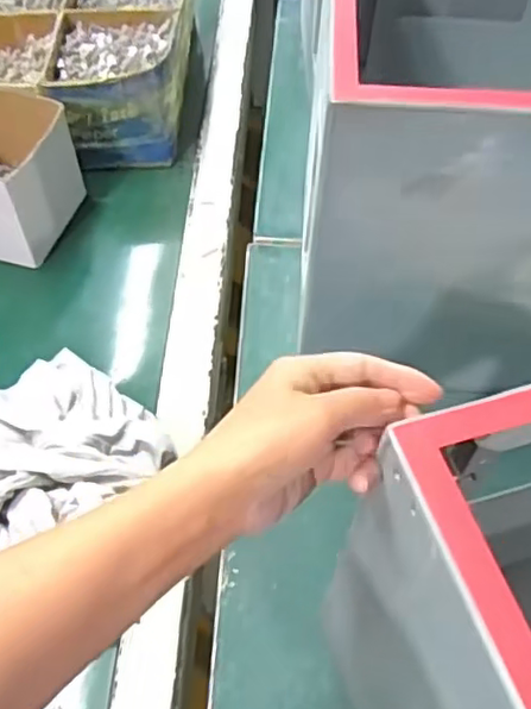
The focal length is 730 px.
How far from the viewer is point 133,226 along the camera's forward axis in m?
0.829

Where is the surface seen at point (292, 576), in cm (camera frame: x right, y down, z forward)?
(2.3, 18.5, 60.2)

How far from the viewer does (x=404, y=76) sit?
2.575 ft

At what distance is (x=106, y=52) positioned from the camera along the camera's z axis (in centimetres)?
85.5

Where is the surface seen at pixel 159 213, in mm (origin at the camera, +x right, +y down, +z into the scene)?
(-122, -161, 841)

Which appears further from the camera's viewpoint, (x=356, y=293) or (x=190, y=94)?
(x=190, y=94)

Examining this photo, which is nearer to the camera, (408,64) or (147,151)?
(408,64)

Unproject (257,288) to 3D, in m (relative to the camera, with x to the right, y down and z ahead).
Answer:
(-0.009, -0.070, 0.782)

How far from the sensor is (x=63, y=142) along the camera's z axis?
0.785 metres

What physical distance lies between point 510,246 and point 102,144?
0.512 meters

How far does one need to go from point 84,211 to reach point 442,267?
0.456 meters

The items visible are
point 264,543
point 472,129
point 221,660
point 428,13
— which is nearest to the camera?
point 472,129

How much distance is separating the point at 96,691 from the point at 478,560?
366 mm

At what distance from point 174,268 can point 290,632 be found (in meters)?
0.399

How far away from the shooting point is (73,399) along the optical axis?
0.654 metres

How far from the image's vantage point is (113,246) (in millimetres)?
815

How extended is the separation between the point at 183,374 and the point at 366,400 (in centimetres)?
39.7

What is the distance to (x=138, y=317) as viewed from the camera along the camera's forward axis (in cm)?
75.8

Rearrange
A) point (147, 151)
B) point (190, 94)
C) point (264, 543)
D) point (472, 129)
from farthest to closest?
point (190, 94)
point (147, 151)
point (264, 543)
point (472, 129)

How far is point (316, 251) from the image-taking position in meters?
0.569

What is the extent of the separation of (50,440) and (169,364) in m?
0.147

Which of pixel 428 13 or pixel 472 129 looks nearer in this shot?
pixel 472 129

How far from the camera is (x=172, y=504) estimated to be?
0.289 m
